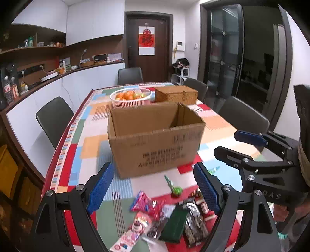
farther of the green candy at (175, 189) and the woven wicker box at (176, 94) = woven wicker box
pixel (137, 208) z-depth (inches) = 9.0
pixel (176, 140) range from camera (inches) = 10.7
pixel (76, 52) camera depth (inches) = 58.5
